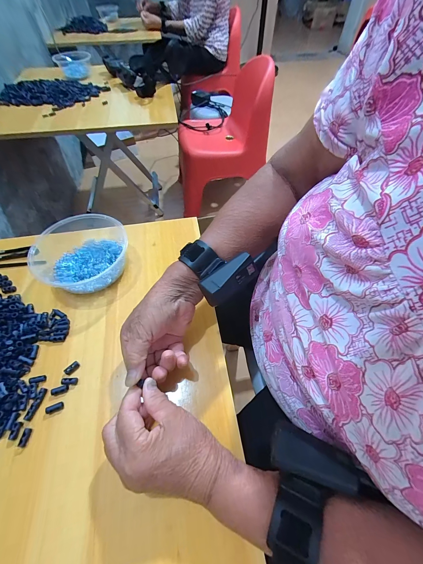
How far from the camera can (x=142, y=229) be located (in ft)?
1.50

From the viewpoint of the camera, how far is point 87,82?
0.86 m

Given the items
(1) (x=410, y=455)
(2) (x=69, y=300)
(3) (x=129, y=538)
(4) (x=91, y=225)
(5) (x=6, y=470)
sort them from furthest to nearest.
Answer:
1. (4) (x=91, y=225)
2. (2) (x=69, y=300)
3. (5) (x=6, y=470)
4. (3) (x=129, y=538)
5. (1) (x=410, y=455)

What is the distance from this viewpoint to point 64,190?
1150mm

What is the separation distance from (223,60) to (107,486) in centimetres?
203.1

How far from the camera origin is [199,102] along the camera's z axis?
1.23 meters

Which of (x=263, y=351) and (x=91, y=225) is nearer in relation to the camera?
(x=263, y=351)

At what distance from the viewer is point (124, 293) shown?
0.39m

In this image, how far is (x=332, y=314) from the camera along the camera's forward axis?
196mm

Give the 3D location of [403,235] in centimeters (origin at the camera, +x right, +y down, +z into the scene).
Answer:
(11.5, -2.8, 14.4)

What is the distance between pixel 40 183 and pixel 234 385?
1090 mm

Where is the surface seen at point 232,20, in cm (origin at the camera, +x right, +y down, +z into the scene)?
(12.7, -155.8, 143.9)

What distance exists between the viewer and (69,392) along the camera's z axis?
305 millimetres

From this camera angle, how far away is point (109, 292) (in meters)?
0.39

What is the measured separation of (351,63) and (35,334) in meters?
0.46

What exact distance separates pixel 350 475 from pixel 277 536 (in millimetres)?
74

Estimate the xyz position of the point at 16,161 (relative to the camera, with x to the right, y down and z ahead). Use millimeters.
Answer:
(-697, -430, 862)

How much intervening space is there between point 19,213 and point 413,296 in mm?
1069

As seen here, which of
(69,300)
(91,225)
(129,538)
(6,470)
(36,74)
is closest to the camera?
(129,538)

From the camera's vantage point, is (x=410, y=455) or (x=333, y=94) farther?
(x=333, y=94)

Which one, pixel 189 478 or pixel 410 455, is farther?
pixel 189 478

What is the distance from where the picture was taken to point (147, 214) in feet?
4.17

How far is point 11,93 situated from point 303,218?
1064 millimetres
